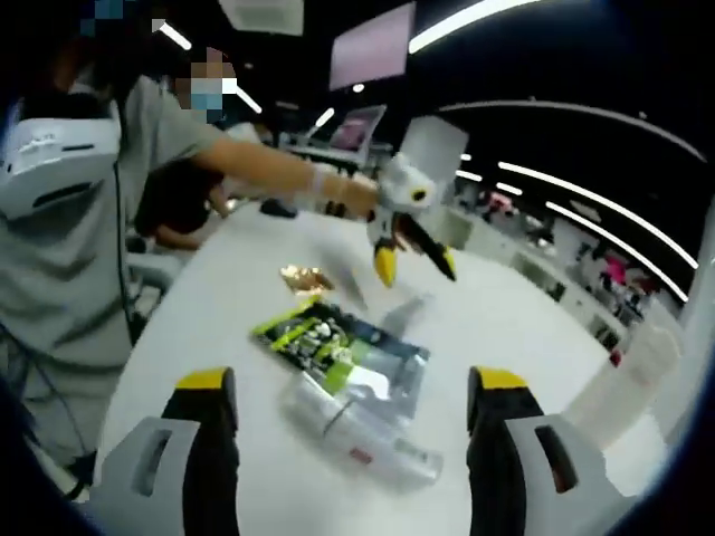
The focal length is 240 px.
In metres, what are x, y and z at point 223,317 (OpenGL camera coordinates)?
(-0.128, -0.047, -0.202)

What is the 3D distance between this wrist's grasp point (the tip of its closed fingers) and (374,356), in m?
0.11

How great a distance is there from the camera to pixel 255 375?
16.3 centimetres

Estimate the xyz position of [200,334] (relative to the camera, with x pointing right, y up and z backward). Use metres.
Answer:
(-0.136, -0.057, -0.170)

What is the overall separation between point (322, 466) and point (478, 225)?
3.20 metres

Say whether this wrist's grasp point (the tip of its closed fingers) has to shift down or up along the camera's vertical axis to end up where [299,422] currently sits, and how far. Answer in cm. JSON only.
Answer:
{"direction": "down", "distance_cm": 5.6}

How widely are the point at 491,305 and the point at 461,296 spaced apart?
8.6 centimetres

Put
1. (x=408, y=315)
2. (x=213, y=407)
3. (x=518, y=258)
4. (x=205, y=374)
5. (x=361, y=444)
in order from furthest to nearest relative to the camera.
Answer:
1. (x=518, y=258)
2. (x=408, y=315)
3. (x=361, y=444)
4. (x=205, y=374)
5. (x=213, y=407)

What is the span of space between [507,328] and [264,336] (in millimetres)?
441

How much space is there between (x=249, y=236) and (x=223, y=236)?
0.161 feet

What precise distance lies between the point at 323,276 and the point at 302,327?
0.13m

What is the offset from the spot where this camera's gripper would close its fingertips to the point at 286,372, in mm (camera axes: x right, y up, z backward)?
(-68, -31, -51)

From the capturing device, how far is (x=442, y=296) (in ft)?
1.43

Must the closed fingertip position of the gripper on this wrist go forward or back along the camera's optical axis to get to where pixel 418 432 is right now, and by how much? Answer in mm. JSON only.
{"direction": "forward", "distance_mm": 34}

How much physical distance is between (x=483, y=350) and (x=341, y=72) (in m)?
1.23

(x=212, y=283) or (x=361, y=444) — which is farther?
(x=212, y=283)

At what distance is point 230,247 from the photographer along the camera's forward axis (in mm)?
332

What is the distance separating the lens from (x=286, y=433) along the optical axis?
0.13 m

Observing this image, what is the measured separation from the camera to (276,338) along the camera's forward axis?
0.20m

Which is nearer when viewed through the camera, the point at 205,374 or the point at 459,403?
the point at 205,374

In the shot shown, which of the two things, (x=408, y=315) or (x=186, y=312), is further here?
(x=408, y=315)

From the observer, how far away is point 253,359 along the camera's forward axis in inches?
6.93

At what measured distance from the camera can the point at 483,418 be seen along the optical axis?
0.06m

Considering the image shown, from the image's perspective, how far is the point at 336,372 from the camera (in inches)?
7.54

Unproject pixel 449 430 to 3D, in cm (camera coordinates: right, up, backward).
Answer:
(9.0, -15.3, -17.2)

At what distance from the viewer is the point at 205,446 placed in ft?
0.16

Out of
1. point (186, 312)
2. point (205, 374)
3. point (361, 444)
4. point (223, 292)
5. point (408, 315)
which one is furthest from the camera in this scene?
point (408, 315)
